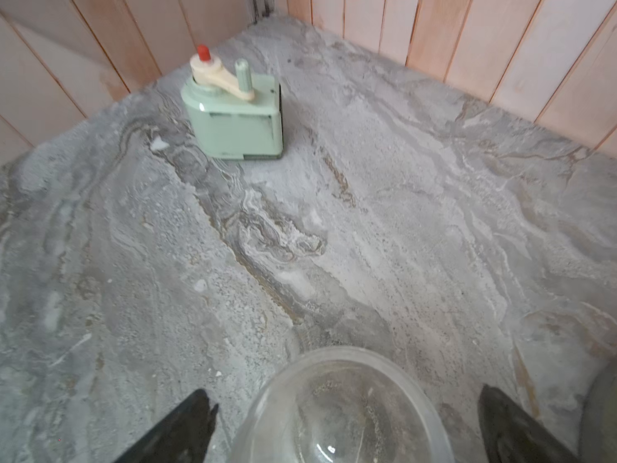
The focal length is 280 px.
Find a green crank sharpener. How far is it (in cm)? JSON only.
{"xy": [233, 105], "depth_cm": 24.5}
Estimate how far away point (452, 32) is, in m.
0.36
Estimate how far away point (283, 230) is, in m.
0.26
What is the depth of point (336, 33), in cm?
43.5
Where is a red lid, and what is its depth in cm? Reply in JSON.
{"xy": [202, 53], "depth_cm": 23.1}
